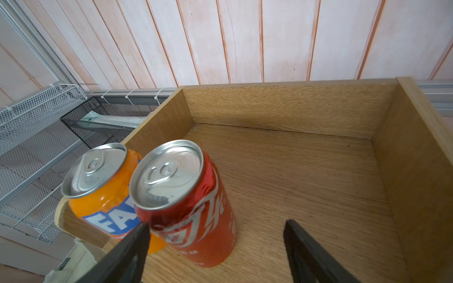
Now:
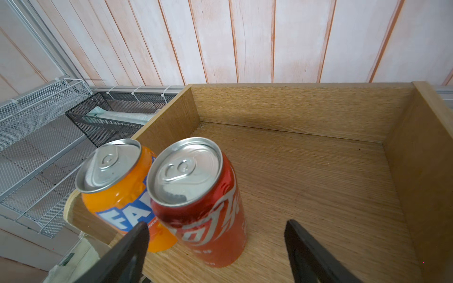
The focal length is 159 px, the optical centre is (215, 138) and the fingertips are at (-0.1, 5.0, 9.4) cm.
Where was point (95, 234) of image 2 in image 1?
[87, 238]
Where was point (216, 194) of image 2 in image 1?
[196, 196]
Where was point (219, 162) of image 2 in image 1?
[200, 164]
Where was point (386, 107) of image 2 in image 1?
[372, 103]
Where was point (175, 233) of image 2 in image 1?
[159, 236]
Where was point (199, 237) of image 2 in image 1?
[182, 239]
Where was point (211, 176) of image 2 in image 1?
[192, 178]
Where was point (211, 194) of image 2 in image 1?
[192, 196]
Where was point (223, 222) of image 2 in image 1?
[206, 223]
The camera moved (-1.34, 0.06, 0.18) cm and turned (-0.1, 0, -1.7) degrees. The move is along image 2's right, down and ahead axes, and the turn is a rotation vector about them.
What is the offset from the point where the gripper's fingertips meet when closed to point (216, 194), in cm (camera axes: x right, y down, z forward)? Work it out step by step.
Same point in image 1: (196, 196)
Lens distortion: small
With the camera's turn undone = (196, 196) rotated by (0.1, 0, 1.7) degrees = (194, 195)
Parallax in x = 194 - 216 = -22 px
Pixels from centre = 194 - 215 = -21 px
Depth = (focal length · move right - pixels from centre · move ahead) / parallax = (159 · (-1.34) - (-21) · 0.18) / (-22) = (-213.06 - (-3.78)) / (-22) = -209.28 / (-22) = 9.5 cm
Right of the camera ≈ 0.0 cm
Down from the camera ≈ 3.1 cm
Offset = (right, down, depth) - fingertips = (0.0, 3.1, 9.5) - (-0.1, 5.0, 9.4) = (0.1, -1.9, 0.1) cm
Between the fingers? maybe
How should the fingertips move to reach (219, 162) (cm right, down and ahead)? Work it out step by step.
Same point in image 1: (200, 164)
Lens distortion: small
With the camera's turn undone = (200, 164) rotated by (0.1, 0, 1.7) degrees = (199, 163)
Parallax in x = 199 - 219 = -20 px
Pixels from centre = 199 - 215 = -16 px
Depth = (focal length · move right - pixels from centre · move ahead) / parallax = (159 · (-1.34) - (-16) · 0.18) / (-20) = (-213.06 - (-2.88)) / (-20) = -210.18 / (-20) = 10.5 cm
Right of the camera = (x - centre x) · depth / focal length = (219 - 215) · 10.5 / 159 = 0.3 cm
Down from the camera = (y - centre y) · depth / focal length = (162 - 138) · 10.5 / 159 = 1.6 cm
Offset = (right, down, depth) - fingertips = (0.3, 1.6, 10.5) - (-0.1, 5.0, 9.4) = (0.4, -3.4, 1.1) cm
Between the fingers? no
